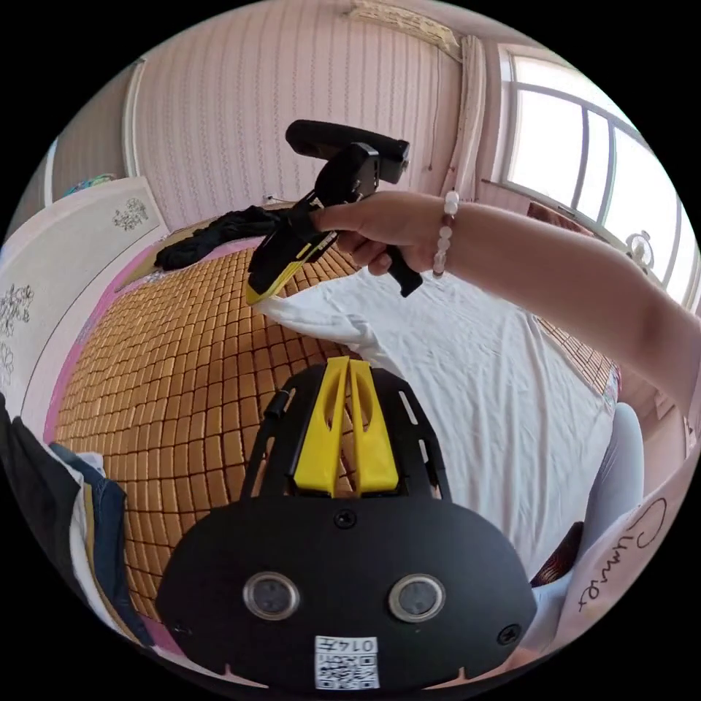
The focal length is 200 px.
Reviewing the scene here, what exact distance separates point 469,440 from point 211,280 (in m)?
0.729

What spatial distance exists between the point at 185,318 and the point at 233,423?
0.333 metres

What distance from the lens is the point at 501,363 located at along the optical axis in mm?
324

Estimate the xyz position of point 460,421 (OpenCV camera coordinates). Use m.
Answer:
(0.146, 0.089, 0.253)

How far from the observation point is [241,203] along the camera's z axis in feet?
4.373

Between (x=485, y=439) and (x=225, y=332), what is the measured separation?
478 millimetres

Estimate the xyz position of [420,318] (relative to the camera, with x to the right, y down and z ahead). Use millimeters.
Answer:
(131, -79, 394)

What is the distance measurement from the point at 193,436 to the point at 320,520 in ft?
0.926

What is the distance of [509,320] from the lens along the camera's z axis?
41.4 cm

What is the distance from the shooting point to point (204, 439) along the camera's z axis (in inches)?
8.57

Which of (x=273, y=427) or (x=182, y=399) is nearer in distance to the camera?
(x=273, y=427)

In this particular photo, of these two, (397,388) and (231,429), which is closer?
(397,388)

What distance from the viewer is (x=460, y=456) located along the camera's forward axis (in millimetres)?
222

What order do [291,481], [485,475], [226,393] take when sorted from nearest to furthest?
[291,481], [485,475], [226,393]

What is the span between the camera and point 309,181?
1.439 metres

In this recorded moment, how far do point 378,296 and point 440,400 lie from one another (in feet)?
0.853

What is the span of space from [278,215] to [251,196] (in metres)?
1.054

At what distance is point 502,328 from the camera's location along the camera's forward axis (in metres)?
0.392

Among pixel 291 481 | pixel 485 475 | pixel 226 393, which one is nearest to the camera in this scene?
pixel 291 481

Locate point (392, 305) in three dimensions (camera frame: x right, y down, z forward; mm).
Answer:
(79, -108, 415)

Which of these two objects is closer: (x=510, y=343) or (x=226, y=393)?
(x=226, y=393)

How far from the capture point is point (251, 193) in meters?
1.313

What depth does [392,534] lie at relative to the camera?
0.041 meters
